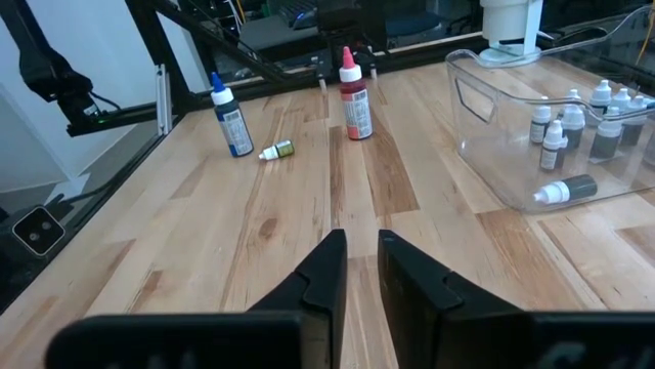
Input: For the blue-capped bottle @ (228, 112), the stationary target, which direction must the small bottle @ (353, 85) be moved horizontally in the image?
Output: Left.
Input: Would a 20 mm gap between the fingers be wide enough for the small bottle @ (353, 85)?
Output: No.
